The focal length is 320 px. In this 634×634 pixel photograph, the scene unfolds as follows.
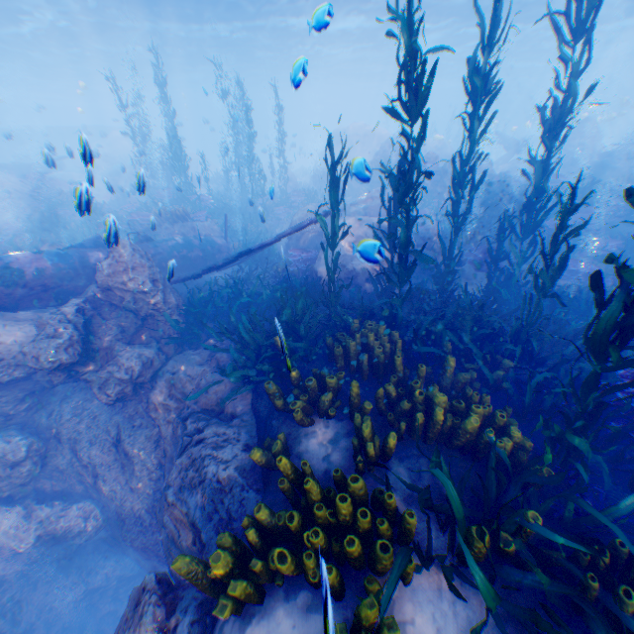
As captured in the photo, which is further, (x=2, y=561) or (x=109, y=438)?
(x=2, y=561)

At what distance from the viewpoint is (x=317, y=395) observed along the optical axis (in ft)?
16.1

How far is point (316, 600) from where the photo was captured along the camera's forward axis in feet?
9.29

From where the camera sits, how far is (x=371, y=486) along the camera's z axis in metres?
3.61

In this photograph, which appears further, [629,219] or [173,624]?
[629,219]

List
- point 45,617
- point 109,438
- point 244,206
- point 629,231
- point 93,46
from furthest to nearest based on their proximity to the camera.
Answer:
point 93,46, point 244,206, point 629,231, point 45,617, point 109,438

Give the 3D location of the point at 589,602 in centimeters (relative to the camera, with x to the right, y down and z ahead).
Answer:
(210, 220, 244)

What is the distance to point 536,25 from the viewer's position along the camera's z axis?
28203mm

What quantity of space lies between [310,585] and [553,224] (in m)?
15.0

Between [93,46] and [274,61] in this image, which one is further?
[274,61]

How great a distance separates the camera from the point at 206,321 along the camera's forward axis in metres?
8.46

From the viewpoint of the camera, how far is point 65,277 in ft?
26.8

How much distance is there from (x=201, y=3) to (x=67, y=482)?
29173 millimetres

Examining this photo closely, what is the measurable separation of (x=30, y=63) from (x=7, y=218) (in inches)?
1289

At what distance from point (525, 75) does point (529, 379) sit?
229ft

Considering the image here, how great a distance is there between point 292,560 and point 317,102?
307ft

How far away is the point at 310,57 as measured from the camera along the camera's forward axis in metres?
36.7

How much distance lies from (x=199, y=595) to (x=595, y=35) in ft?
168

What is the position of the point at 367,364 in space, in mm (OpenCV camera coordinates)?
(845, 794, 5352)

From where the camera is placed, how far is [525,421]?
462 cm

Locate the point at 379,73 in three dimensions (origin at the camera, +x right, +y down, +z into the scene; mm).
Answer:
(9277, -35866, 46750)

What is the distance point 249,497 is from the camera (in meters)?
4.03

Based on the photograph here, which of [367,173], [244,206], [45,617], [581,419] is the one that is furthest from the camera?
[244,206]
